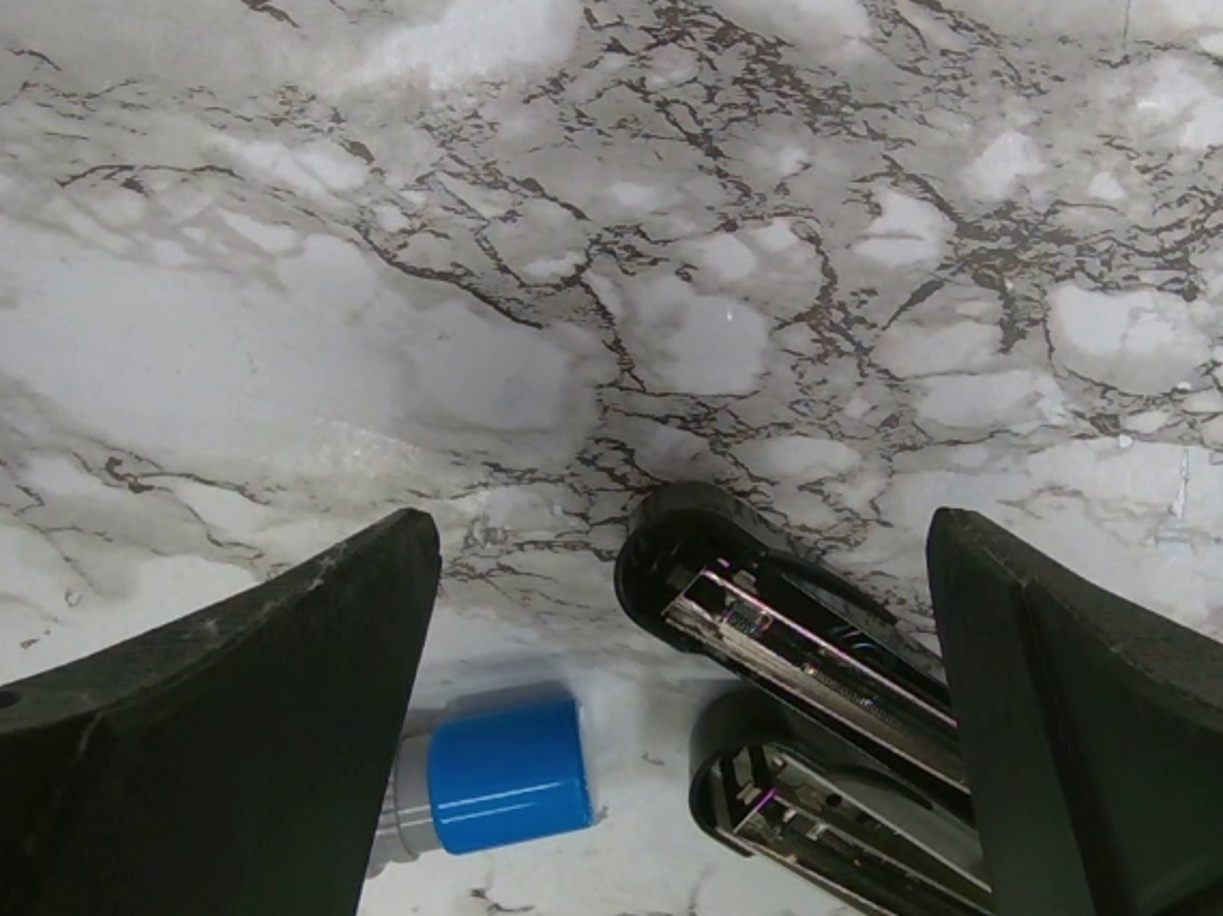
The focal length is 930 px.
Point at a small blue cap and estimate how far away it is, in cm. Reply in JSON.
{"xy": [505, 756], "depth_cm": 19.0}
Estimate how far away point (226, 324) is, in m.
0.18
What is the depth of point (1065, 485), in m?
0.21
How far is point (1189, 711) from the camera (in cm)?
7.2
